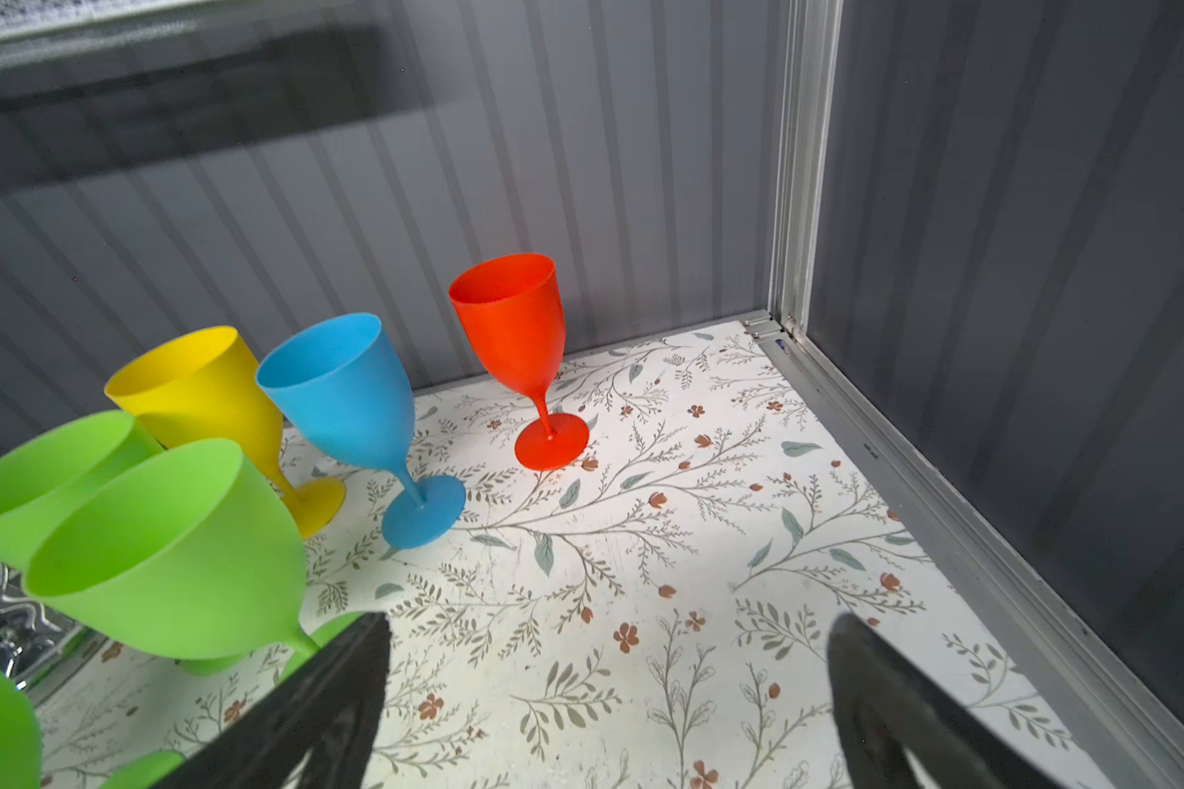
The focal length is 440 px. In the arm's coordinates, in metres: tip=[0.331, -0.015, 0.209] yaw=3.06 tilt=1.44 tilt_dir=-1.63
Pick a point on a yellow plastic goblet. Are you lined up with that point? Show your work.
Yellow plastic goblet: at (191, 392)
Spot straight below the gripper: below the picture
Error right in the picture ≈ -0.294 m
Error up in the picture ≈ 0.203 m
Picture right, in the arm's axes = (cos(yaw), sin(yaw)) = (cos(3.06), sin(3.06)) = (-0.997, 0.082)
Picture up, in the arm's axes = (-sin(yaw), cos(yaw)) = (-0.082, -0.997)
Move = error right × picture right + error up × picture up = -0.294 × (-0.997, 0.082) + 0.203 × (-0.082, -0.997) = (0.276, -0.226) m
Target = tip + move = (0.331, -0.015) + (0.276, -0.226) = (0.607, -0.241) m
Length of the move = √(0.276² + (-0.226)²) = 0.357 m
Lined up (within 0.02 m)? 0.357 ≥ 0.02, so no
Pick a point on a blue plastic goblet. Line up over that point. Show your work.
Blue plastic goblet: at (331, 376)
Spot straight below the gripper: below the picture
Error right in the picture ≈ -0.174 m
Error up in the picture ≈ 0.180 m
Picture right, in the arm's axes = (cos(yaw), sin(yaw)) = (cos(3.06), sin(3.06)) = (-0.997, 0.082)
Picture up, in the arm's axes = (-sin(yaw), cos(yaw)) = (-0.082, -0.997)
Move = error right × picture right + error up × picture up = -0.174 × (-0.997, 0.082) + 0.180 × (-0.082, -0.997) = (0.159, -0.194) m
Target = tip + move = (0.331, -0.015) + (0.159, -0.194) = (0.490, -0.209) m
Length of the move = √(0.159² + (-0.194)²) = 0.251 m
Lined up to begin with (within 0.02 m)? 0.251 ≥ 0.02, so no
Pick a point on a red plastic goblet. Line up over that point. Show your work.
Red plastic goblet: at (493, 310)
Spot straight below the gripper: below the picture
Error right in the picture ≈ -0.083 m
Error up in the picture ≈ 0.236 m
Picture right, in the arm's axes = (cos(yaw), sin(yaw)) = (cos(3.06), sin(3.06)) = (-0.997, 0.082)
Picture up, in the arm's axes = (-sin(yaw), cos(yaw)) = (-0.082, -0.997)
Move = error right × picture right + error up × picture up = -0.083 × (-0.997, 0.082) + 0.236 × (-0.082, -0.997) = (0.063, -0.242) m
Target = tip + move = (0.331, -0.015) + (0.063, -0.242) = (0.394, -0.257) m
Length of the move = √(0.063² + (-0.242)²) = 0.250 m
Lined up to begin with (within 0.02 m)? 0.250 ≥ 0.02, so no
